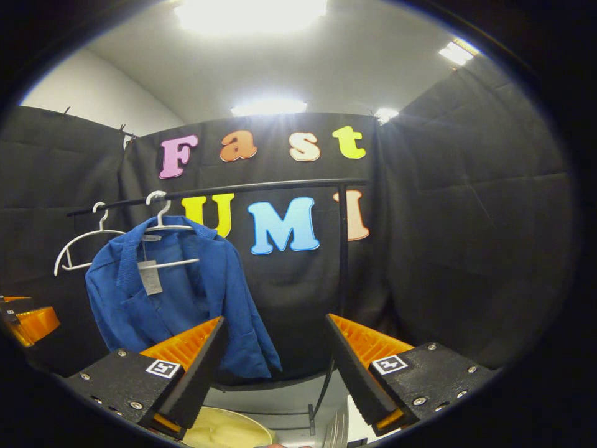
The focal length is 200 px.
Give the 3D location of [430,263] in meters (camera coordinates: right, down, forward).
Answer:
(0.612, 0.196, 0.751)

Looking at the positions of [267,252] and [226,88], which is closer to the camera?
[267,252]

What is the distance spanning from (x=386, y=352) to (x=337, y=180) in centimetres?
35.2

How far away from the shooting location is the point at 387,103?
2.274 metres

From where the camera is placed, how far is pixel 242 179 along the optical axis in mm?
1065

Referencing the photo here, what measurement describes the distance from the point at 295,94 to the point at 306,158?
1.960 meters

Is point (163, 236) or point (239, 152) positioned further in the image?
point (239, 152)

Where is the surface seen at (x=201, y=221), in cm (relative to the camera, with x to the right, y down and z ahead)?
(-54.4, -1.6, 102.2)

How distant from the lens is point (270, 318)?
0.898 m

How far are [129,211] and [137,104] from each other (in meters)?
1.894

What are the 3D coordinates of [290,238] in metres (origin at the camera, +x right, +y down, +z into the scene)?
(-0.038, 0.079, 0.986)

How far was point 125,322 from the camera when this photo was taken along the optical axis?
0.244m

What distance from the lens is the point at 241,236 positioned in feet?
3.218

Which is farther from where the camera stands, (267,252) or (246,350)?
(267,252)

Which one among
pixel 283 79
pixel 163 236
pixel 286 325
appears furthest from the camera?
pixel 283 79

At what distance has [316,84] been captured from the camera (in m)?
1.992

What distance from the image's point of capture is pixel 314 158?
3.604 ft

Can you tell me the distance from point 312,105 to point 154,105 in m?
2.289

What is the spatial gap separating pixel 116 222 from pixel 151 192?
1.151 feet

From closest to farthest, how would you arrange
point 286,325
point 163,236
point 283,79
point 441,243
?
1. point 163,236
2. point 441,243
3. point 286,325
4. point 283,79

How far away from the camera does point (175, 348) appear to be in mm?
76

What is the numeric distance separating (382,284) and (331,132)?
1.068 meters

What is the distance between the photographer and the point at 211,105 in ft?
7.259
